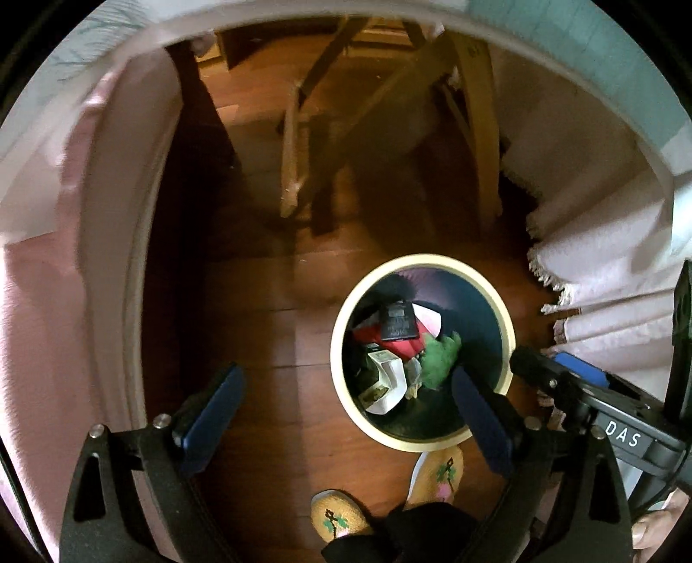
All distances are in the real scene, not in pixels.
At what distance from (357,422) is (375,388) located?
0.09m

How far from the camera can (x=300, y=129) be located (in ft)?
2.10

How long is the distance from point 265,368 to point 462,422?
37.2 centimetres

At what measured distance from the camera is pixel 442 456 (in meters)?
0.44

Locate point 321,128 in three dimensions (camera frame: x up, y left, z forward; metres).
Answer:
(0.458, 0.065, 0.644)

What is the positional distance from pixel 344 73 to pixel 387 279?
866 mm

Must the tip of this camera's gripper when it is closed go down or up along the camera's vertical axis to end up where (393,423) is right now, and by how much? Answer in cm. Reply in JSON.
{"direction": "down", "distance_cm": 15.2}

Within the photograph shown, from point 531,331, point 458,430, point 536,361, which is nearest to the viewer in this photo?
point 536,361

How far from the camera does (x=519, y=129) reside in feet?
1.48

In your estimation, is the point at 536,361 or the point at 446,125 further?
the point at 446,125

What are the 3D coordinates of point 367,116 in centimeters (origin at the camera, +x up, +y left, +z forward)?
(20.8, -2.6, 26.5)

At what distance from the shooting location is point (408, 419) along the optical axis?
38.5 centimetres

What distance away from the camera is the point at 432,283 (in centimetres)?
37.9

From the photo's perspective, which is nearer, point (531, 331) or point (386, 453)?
point (386, 453)

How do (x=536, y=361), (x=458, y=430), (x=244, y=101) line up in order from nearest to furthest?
1. (x=536, y=361)
2. (x=458, y=430)
3. (x=244, y=101)

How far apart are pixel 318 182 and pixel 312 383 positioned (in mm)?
365

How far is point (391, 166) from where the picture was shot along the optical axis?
24.21 inches

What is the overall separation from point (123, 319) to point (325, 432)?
16.26 inches

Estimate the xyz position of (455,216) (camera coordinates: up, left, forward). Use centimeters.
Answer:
(18.5, -26.8, 59.2)

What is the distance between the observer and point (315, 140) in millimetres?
632

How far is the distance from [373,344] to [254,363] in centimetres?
24.3

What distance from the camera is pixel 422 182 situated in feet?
1.99

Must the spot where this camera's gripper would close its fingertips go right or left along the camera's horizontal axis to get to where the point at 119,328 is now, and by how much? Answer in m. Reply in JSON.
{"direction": "left", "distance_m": 0.239}

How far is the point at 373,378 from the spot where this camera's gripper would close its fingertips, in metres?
0.25

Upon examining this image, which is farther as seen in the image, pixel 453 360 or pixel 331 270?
pixel 331 270

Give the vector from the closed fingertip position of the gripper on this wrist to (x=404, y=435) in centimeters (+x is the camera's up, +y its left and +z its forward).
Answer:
(-14.0, -7.3, 15.8)

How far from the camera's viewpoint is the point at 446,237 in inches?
22.75
